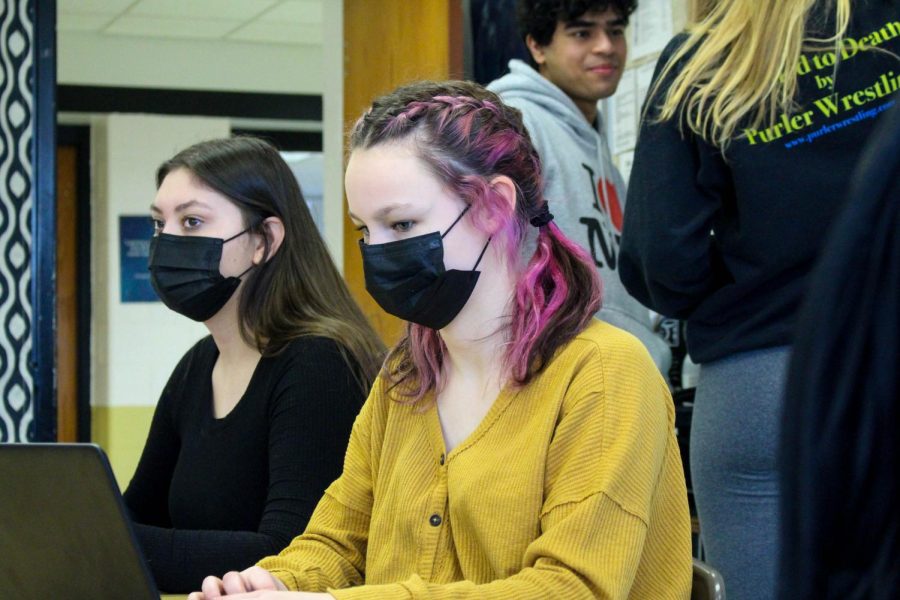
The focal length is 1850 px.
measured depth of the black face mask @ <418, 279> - 2.0 m.
